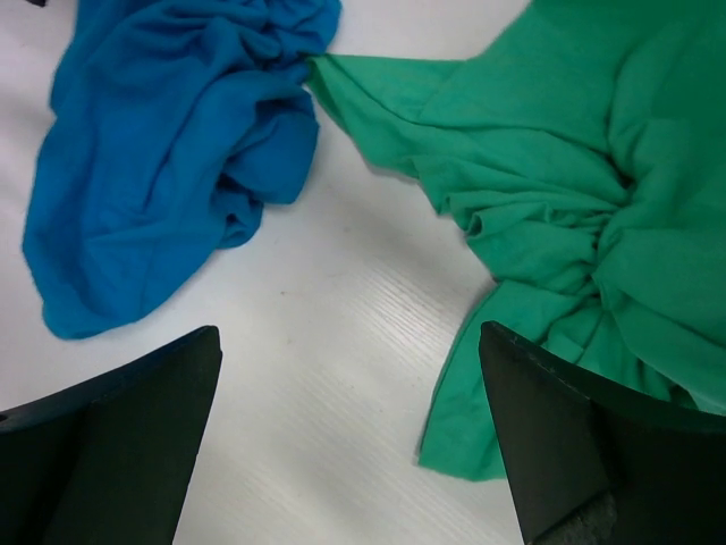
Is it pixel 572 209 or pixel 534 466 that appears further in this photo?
pixel 572 209

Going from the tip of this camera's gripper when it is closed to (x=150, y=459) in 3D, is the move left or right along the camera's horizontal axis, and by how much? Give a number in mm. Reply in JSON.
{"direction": "left", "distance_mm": 44}

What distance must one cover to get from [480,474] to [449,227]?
0.170 meters

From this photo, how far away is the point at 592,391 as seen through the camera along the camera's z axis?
0.086m

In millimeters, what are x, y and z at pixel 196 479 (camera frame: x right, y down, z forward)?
(-107, 129, 282)

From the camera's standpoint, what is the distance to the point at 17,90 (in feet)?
1.074

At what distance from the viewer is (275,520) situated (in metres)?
0.280

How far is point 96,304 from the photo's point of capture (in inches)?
10.58

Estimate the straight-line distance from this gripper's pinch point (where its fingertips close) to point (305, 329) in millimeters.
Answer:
163

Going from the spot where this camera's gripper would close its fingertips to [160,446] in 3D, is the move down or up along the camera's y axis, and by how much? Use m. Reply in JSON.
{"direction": "down", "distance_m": 0.021}

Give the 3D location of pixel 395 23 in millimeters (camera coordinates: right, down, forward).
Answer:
(25, -206, 364)

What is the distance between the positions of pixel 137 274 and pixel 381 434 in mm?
185

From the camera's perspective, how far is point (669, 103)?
32.8 centimetres

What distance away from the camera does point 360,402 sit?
30.0cm

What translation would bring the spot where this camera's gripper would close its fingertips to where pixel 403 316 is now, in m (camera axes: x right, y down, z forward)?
(0.032, 0.009, 0.165)

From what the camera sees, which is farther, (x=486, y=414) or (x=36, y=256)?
(x=486, y=414)

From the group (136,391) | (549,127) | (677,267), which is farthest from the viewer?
(549,127)

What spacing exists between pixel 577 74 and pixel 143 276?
1.150 feet

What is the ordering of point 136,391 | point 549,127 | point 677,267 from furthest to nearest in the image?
point 549,127
point 677,267
point 136,391

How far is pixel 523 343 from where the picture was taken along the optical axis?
0.392ft

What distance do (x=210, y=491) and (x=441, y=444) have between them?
0.494 feet

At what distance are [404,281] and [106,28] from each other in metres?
0.256

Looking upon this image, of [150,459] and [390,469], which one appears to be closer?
[150,459]

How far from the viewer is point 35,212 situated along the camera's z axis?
258 millimetres

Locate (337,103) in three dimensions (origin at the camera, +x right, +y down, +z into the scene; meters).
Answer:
(-0.021, -0.128, 0.333)

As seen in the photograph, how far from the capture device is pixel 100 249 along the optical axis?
0.264m

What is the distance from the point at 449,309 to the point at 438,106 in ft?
0.500
